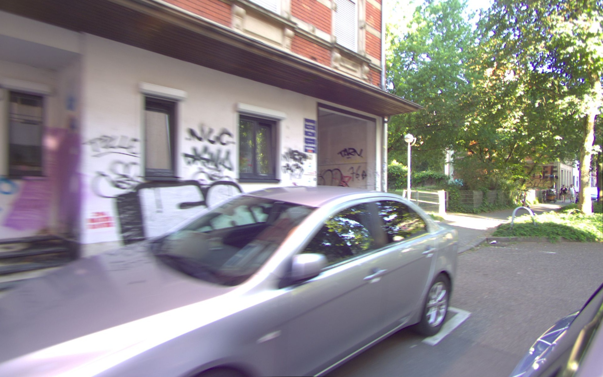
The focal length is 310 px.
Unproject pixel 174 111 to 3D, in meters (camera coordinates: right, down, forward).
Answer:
(-2.11, -1.22, 5.35)

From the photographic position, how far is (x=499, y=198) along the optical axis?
1835cm

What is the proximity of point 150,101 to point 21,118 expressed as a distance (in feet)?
6.50

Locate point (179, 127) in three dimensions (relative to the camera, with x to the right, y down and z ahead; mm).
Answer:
(-2005, -935, 5309)

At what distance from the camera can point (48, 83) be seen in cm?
505

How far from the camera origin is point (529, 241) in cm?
851

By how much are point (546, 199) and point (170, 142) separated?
3158 cm

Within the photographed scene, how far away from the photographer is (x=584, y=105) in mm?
10052

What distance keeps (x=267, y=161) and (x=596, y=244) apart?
859 cm

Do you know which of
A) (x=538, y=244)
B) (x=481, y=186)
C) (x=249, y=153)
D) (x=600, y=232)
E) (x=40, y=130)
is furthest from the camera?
(x=481, y=186)

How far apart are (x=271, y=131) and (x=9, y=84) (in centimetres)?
451

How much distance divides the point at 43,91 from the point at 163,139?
1836mm

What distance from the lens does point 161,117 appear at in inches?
223

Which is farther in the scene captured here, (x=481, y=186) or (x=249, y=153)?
(x=481, y=186)

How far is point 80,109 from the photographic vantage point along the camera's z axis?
4.48 metres

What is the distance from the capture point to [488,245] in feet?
26.5

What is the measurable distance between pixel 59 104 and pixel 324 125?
298 inches

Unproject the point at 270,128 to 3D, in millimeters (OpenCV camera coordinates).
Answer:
(-592, -1210, 6941)

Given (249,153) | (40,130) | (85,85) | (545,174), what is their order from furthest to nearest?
(545,174) > (249,153) > (40,130) > (85,85)

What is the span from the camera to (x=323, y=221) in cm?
423

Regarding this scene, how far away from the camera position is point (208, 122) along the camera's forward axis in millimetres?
5682

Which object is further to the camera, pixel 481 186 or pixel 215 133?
pixel 481 186

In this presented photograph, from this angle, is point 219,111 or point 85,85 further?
point 219,111
